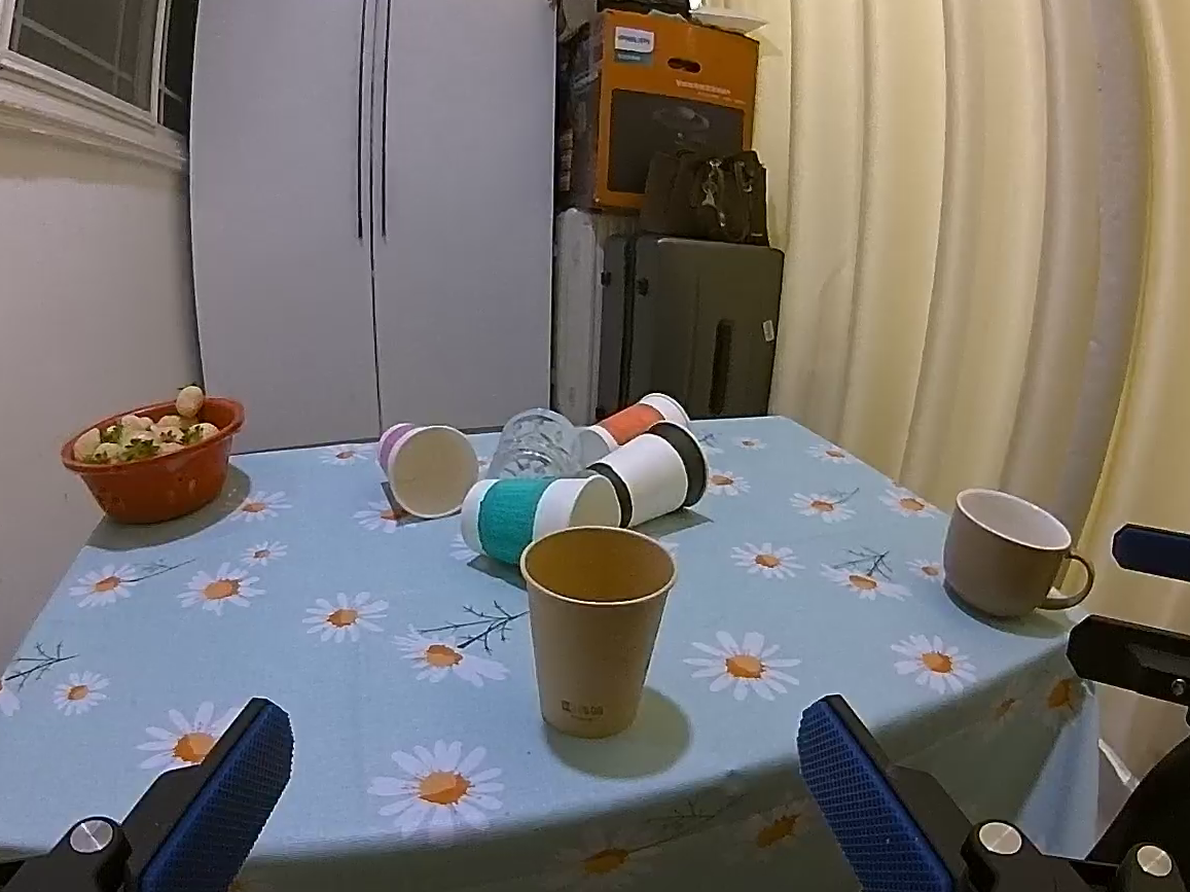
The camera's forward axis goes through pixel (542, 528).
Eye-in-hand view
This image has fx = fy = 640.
If the camera's axes are x right, y down, z forward, what are the coordinates of the handle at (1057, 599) relative to the camera, in mm? (397, 56, 377)
Report the vector from the camera to the brown paper cup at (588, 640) as three numbers in mm, with axes x right, y down, z forward. (17, 48, 268)
pos of the beige mug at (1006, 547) relative to cam, x right, y down, z forward, in mm (312, 14, 353)
